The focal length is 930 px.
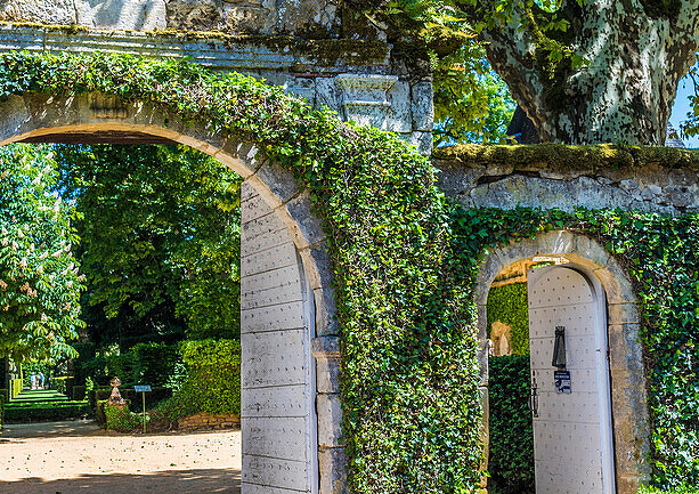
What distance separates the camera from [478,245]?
629 centimetres

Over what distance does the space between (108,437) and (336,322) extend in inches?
588

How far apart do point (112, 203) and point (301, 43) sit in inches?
696

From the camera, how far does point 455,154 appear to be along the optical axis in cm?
634

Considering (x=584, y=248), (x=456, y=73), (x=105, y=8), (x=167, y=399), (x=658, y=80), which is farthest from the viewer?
(x=167, y=399)

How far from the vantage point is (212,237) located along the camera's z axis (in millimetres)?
21082

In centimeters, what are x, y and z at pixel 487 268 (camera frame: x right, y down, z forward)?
(93, 14, 635)

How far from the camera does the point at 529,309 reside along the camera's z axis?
784cm

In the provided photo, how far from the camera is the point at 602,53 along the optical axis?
27.8 feet

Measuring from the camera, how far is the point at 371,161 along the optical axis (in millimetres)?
5967

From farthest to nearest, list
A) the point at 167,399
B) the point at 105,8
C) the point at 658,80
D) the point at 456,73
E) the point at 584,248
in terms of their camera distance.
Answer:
1. the point at 167,399
2. the point at 456,73
3. the point at 658,80
4. the point at 584,248
5. the point at 105,8

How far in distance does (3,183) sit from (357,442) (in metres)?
15.2

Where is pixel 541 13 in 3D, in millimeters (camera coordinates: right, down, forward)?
(1848, -2265, 9026)

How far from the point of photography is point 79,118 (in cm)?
539

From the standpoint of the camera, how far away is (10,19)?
17.7 feet

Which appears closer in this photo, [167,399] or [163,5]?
[163,5]

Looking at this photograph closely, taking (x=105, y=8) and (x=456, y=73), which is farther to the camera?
(x=456, y=73)

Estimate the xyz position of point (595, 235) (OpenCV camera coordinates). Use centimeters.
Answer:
(173, -8, 667)

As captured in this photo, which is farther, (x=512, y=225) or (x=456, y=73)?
(x=456, y=73)

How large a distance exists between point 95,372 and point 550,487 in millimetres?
19125

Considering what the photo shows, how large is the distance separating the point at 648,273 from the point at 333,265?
2.41 m

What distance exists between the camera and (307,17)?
238 inches

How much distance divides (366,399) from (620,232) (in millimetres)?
2303
